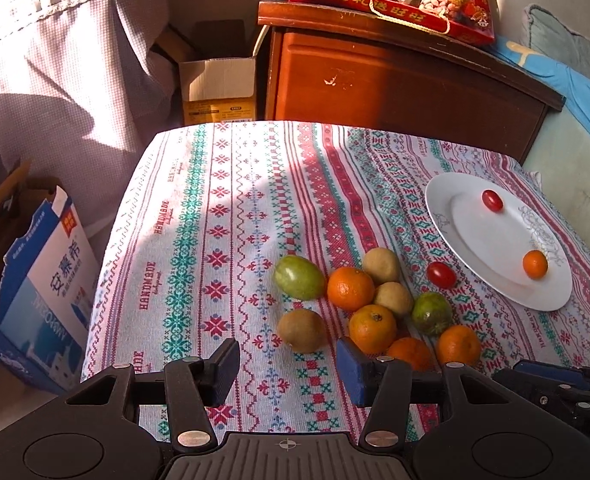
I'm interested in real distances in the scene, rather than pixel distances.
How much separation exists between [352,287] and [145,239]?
0.163m

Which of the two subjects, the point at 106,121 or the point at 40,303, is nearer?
the point at 40,303

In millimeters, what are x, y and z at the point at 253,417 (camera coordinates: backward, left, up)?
(-157, 23, -98)

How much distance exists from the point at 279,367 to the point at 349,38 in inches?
14.34

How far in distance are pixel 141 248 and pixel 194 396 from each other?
0.184 metres

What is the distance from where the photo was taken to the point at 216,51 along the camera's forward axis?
2.229 ft

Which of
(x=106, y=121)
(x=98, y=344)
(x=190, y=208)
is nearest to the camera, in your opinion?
(x=98, y=344)

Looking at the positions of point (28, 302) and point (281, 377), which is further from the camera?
point (28, 302)

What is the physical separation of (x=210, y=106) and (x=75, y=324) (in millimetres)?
429

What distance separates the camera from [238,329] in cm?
19.6

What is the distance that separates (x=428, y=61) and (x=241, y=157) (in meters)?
0.276

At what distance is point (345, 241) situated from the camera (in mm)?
268

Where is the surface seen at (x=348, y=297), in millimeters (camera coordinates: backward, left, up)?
(-203, -34, -37)

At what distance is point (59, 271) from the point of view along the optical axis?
378 mm

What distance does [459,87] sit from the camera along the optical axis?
1.227 feet

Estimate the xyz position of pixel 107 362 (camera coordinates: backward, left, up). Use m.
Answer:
(-0.161, 0.115, -0.073)

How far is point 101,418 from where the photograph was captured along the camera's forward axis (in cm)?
5.7

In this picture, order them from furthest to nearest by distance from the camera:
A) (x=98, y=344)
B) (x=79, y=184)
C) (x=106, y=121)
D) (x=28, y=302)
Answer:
(x=79, y=184), (x=106, y=121), (x=28, y=302), (x=98, y=344)

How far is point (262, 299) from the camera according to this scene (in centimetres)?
21.1

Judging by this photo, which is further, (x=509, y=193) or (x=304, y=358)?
(x=509, y=193)

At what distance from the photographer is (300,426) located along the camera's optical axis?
155mm

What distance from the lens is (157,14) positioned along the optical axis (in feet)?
1.289
